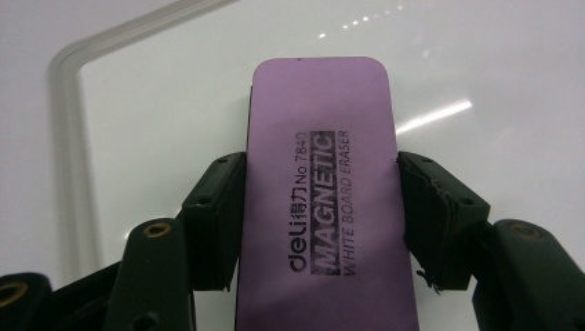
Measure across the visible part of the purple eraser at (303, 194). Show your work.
Physical size ~ 4.5 cm
Edge pixels: (246, 194), (400, 194)
Size in pixels = 400 - 246 = 154 px
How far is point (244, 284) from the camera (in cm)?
7.8
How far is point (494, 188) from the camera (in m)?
0.118
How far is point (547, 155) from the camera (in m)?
0.120
